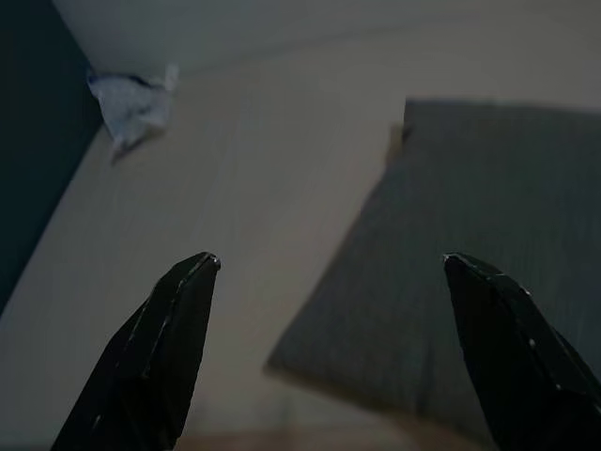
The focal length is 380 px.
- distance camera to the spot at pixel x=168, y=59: 89.0 centimeters.
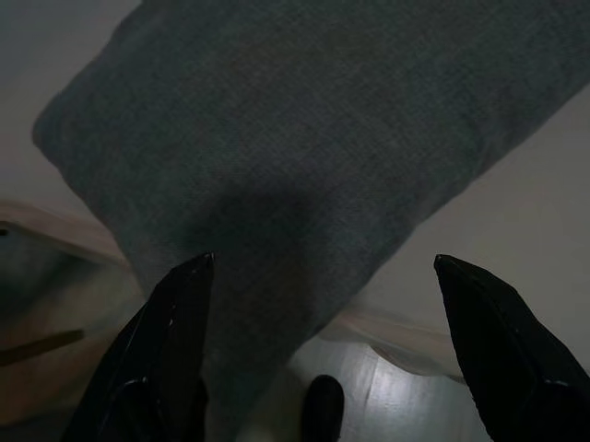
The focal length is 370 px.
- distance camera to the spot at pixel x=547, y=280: 23.3 centimeters.
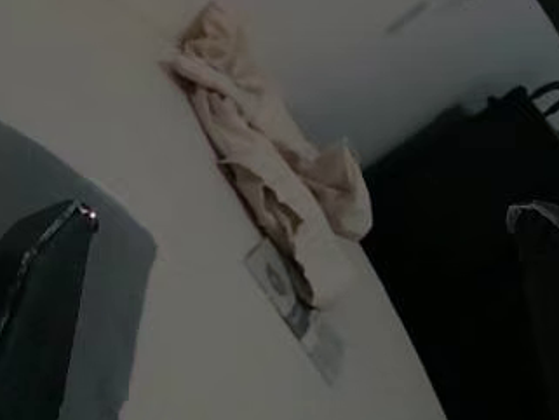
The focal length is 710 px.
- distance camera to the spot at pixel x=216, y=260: 85.7 centimeters.
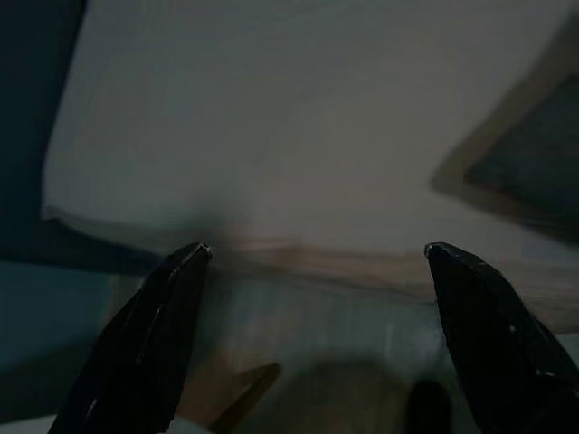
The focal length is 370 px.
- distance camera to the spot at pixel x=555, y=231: 25.1 centimeters.
